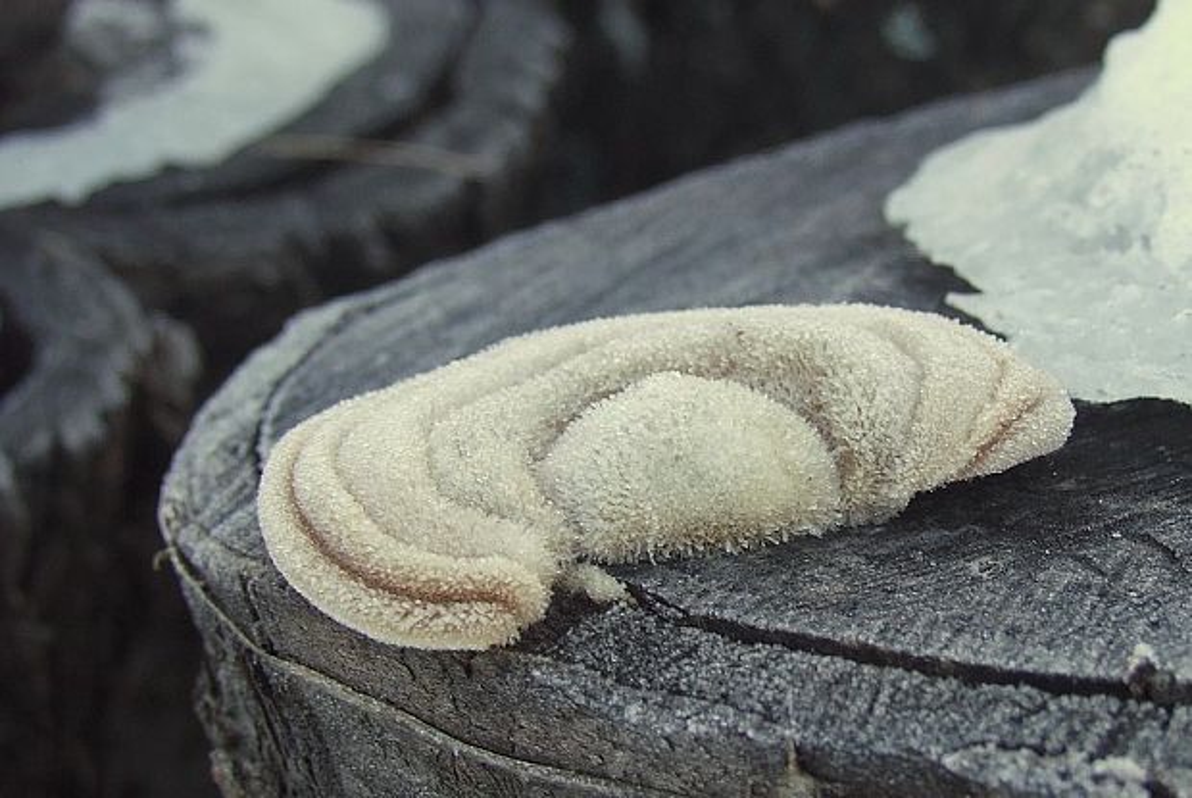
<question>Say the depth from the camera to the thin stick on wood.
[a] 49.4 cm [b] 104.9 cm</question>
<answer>[a]</answer>
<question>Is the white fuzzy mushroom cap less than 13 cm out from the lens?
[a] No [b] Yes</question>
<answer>[a]</answer>
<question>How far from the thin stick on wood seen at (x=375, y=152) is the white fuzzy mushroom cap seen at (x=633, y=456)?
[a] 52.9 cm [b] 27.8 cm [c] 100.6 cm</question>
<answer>[b]</answer>
